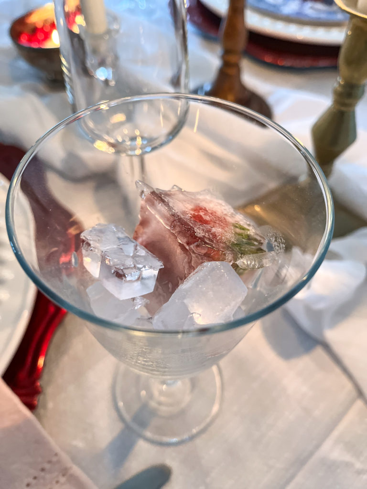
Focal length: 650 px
> Estimate the camera's range to the clear ice cube at pixel (194, 236). Give it in m. Answer in JSON.
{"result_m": 0.201}
> What's the grasp width for the clear ice cube at pixel (194, 236) (m)? Answer in JSON.
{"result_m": 0.043}
